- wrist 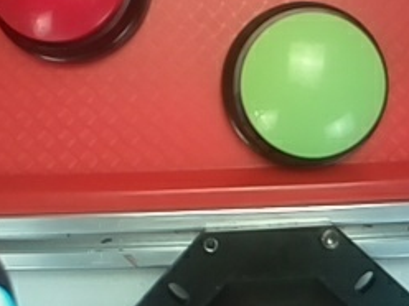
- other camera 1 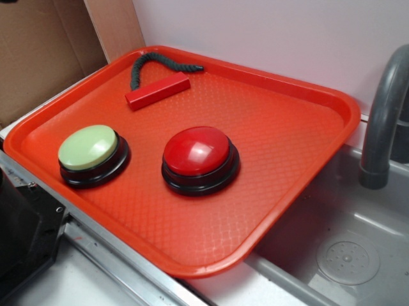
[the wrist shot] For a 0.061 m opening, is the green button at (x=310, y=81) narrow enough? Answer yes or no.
no
